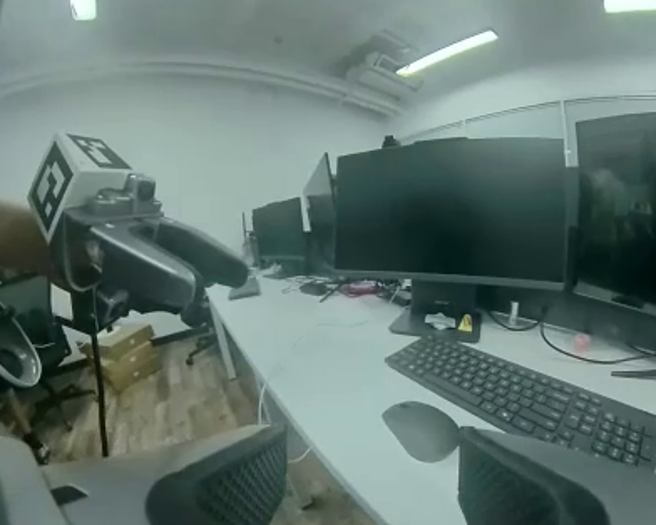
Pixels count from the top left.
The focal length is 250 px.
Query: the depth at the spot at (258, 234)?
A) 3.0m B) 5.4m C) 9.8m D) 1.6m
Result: D
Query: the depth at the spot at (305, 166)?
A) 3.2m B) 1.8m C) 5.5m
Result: A
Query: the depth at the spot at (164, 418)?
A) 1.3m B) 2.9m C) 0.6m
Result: A
